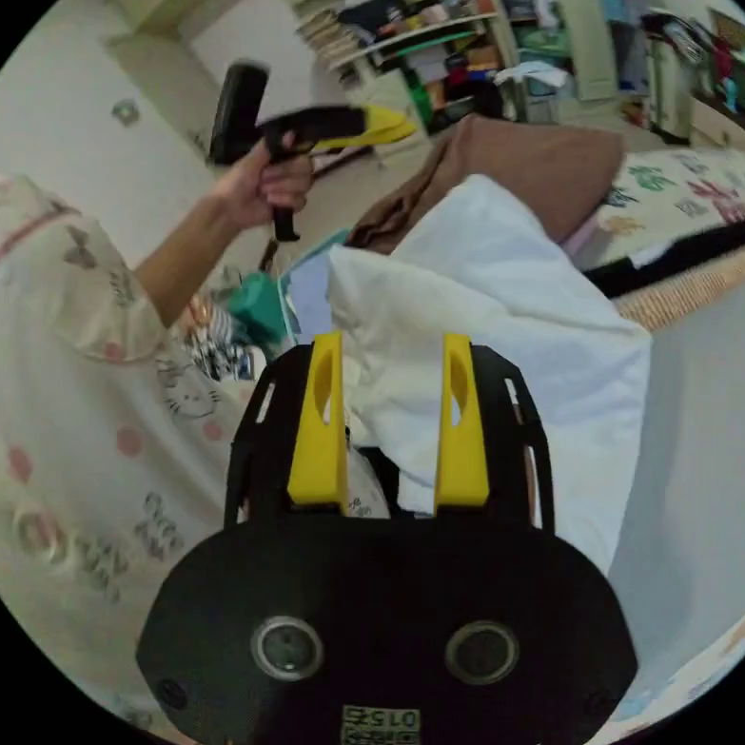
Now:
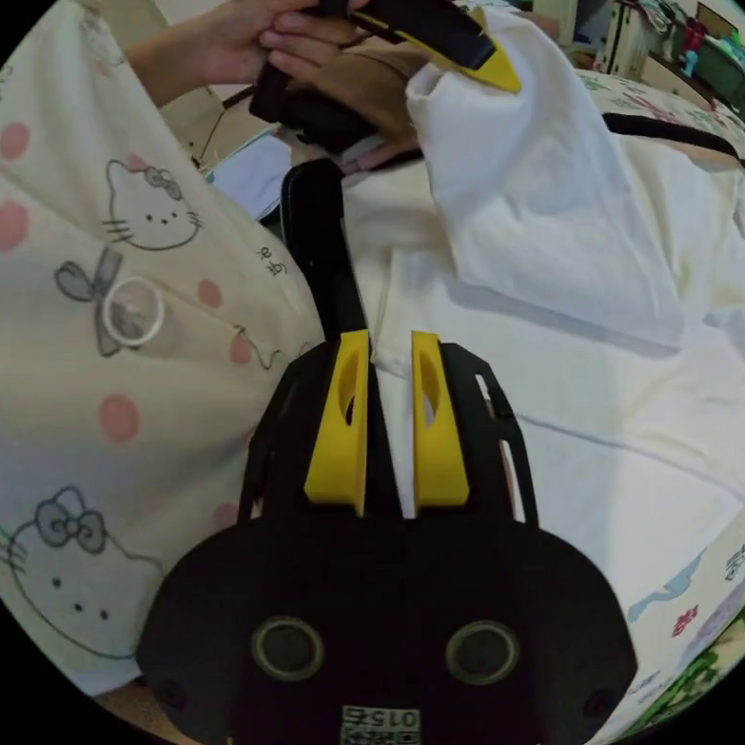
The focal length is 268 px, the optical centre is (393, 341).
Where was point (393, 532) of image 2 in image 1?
on the gripper
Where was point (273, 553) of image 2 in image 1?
on the gripper
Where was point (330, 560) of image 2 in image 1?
on the gripper
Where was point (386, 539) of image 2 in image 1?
on the gripper
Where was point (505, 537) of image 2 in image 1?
on the gripper
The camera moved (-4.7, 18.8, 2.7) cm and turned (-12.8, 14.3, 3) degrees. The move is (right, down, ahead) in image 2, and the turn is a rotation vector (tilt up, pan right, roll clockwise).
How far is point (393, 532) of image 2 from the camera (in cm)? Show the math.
Match in image 1: it moves with the camera, so can't triangulate
Depth ≈ 4.8 cm
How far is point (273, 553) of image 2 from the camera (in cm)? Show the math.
Match in image 1: it moves with the camera, so can't triangulate
Depth ≈ 4.2 cm
